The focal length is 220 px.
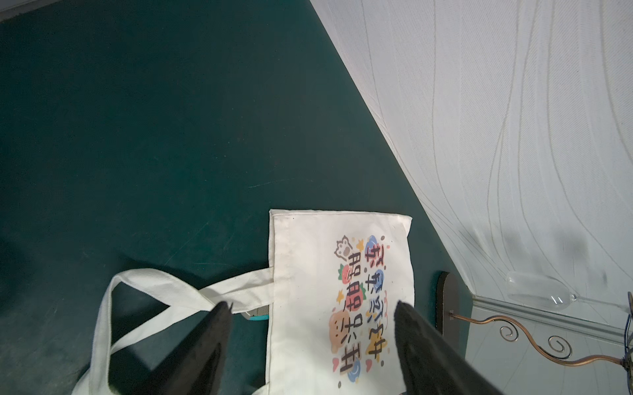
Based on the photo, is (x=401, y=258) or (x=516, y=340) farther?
(x=516, y=340)

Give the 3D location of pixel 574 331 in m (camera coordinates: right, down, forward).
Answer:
(0.757, 0.382, 0.643)

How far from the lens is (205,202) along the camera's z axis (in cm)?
26.6

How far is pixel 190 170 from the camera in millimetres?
259

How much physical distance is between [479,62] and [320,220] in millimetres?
330

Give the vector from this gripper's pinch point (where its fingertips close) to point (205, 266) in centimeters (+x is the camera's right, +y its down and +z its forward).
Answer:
(-12.8, 3.1, 16.6)

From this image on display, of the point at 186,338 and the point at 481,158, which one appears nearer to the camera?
the point at 186,338

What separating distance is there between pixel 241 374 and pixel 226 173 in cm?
23.7

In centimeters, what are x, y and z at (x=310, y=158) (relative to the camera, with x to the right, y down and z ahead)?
(-0.8, -5.3, 37.0)

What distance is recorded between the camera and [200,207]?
26.2 cm

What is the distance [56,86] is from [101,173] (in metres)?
0.078

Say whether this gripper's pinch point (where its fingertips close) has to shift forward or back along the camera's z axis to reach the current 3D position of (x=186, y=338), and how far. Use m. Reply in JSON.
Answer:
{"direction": "back", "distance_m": 0.022}

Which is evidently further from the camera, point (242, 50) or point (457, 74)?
point (457, 74)

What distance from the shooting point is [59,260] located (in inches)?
7.50

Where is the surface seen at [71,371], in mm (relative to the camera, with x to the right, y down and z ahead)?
(-210, 145, 190)

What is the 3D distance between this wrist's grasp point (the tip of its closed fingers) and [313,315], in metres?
0.274

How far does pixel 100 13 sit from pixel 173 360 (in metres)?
0.316

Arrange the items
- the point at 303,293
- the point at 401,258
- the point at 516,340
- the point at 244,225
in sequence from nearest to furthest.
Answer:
the point at 244,225
the point at 303,293
the point at 401,258
the point at 516,340

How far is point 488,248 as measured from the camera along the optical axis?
24.01 inches

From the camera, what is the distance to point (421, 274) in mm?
570

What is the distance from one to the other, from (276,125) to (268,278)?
8.23 inches

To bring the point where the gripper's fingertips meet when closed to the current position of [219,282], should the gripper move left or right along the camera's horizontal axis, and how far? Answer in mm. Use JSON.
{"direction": "left", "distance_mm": 115}

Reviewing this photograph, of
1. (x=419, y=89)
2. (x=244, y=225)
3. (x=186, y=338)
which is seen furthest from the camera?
(x=419, y=89)

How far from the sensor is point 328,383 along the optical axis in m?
0.347

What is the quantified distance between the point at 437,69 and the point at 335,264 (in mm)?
346

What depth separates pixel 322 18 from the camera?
15.40 inches

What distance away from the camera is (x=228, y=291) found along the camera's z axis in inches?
10.69
